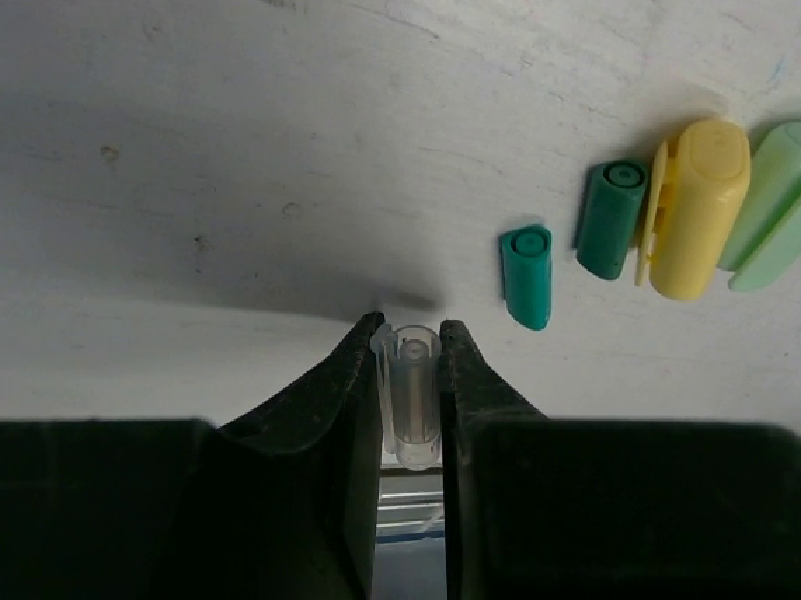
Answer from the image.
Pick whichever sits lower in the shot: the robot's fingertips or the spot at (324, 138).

The robot's fingertips.

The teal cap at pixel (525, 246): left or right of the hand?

Right.

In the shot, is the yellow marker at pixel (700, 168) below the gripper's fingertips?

No.

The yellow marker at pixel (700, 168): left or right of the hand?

Right.

